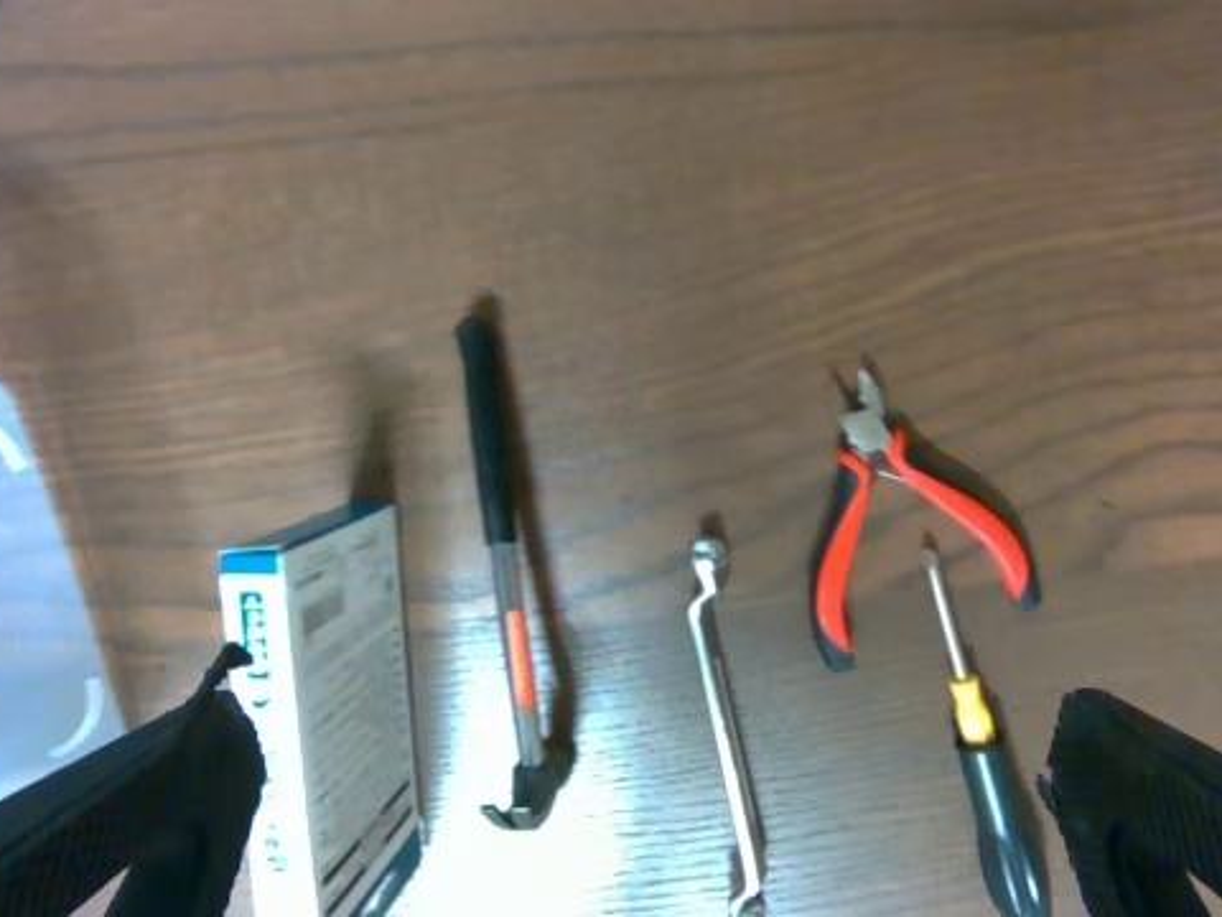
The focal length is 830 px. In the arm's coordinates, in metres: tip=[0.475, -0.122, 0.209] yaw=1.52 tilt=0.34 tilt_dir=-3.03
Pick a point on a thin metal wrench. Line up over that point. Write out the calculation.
Thin metal wrench: pixel (709, 548)
Going straight down, the gripper lands at: (681, 494)
Gap right in the picture ≈ 0.011 m
Gap up in the picture ≈ -0.020 m
Picture right, in the arm's axes = (cos(yaw), sin(yaw)) = (cos(1.52), sin(1.52)) = (0.051, 0.999)
Picture up, in the arm's axes = (-sin(yaw), cos(yaw)) = (-0.999, 0.051)
Move = gap right · picture right + gap up · picture up = 0.011 · (0.051, 0.999) + (-0.020) · (-0.999, 0.051) = (0.021, 0.010) m
New position = tip + move = (0.475, -0.122) + (0.021, 0.010) = (0.496, -0.112) m
Distance to move = √(0.021² + 0.010²) = 0.023 m
Lined up to begin with (within 0.02 m)? 0.023 ≥ 0.02, so no
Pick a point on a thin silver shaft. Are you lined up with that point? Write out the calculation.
Thin silver shaft: pixel (935, 561)
Going straight down, the gripper lands at: (681, 494)
Gap right in the picture ≈ 0.095 m
Gap up in the picture ≈ -0.023 m
Picture right, in the arm's axes = (cos(yaw), sin(yaw)) = (cos(1.52), sin(1.52)) = (0.051, 0.999)
Picture up, in the arm's axes = (-sin(yaw), cos(yaw)) = (-0.999, 0.051)
Move = gap right · picture right + gap up · picture up = 0.095 · (0.051, 0.999) + (-0.023) · (-0.999, 0.051) = (0.028, 0.094) m
New position = tip + move = (0.475, -0.122) + (0.028, 0.094) = (0.503, -0.028) m
Distance to move = √(0.028² + 0.094²) = 0.098 m
Lined up (within 0.02 m)? 0.098 ≥ 0.02, so no
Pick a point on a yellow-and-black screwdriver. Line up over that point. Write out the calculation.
Yellow-and-black screwdriver: pixel (1006, 831)
Going straight down, the gripper lands at: (681, 494)
Gap right in the picture ≈ 0.121 m
Gap up in the picture ≈ -0.121 m
Picture right, in the arm's axes = (cos(yaw), sin(yaw)) = (cos(1.52), sin(1.52)) = (0.051, 0.999)
Picture up, in the arm's axes = (-sin(yaw), cos(yaw)) = (-0.999, 0.051)
Move = gap right · picture right + gap up · picture up = 0.121 · (0.051, 0.999) + (-0.121) · (-0.999, 0.051) = (0.127, 0.115) m
New position = tip + move = (0.475, -0.122) + (0.127, 0.115) = (0.602, -0.007) m
Distance to move = √(0.127² + 0.115²) = 0.171 m
Lined up to begin with (within 0.02 m)? 0.171 ≥ 0.02, so no
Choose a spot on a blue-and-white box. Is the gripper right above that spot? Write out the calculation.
Blue-and-white box: pixel (311, 576)
Going straight down, the gripper lands at: (681, 494)
Gap right in the picture ≈ -0.115 m
Gap up in the picture ≈ -0.021 m
Picture right, in the arm's axes = (cos(yaw), sin(yaw)) = (cos(1.52), sin(1.52)) = (0.051, 0.999)
Picture up, in the arm's axes = (-sin(yaw), cos(yaw)) = (-0.999, 0.051)
Move = gap right · picture right + gap up · picture up = -0.115 · (0.051, 0.999) + (-0.021) · (-0.999, 0.051) = (0.015, -0.116) m
New position = tip + move = (0.475, -0.122) + (0.015, -0.116) = (0.490, -0.238) m
Distance to move = √(0.015² + (-0.116)²) = 0.117 m
Lined up (within 0.02 m)? 0.117 ≥ 0.02, so no
